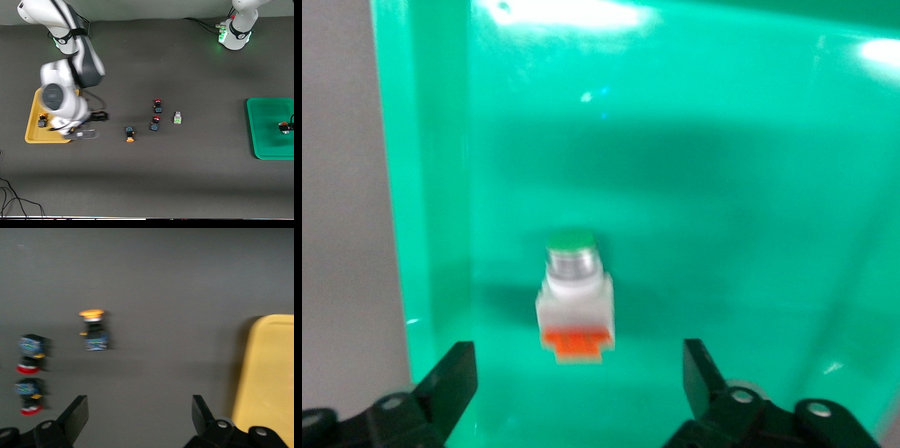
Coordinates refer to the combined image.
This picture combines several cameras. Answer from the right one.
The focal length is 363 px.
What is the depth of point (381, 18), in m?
0.129
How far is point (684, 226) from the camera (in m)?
0.189
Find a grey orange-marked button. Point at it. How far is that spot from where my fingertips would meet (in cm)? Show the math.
Where the fingertips would meet: pixel (580, 364), depth: about 16.4 cm
Grey orange-marked button: pixel (575, 294), depth: about 17.7 cm
Ahead = object depth - fingertip depth = 17.7 - 16.4 = 1.3 cm
Right of the fingertips: about -0.4 cm
Down from the fingertips: about -3.0 cm
Distance = sqrt(ahead^2 + right^2 + down^2) = sqrt(1.3^2 + (-0.4)^2 + (-3.0)^2) = 3.3 cm
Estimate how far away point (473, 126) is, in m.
0.170
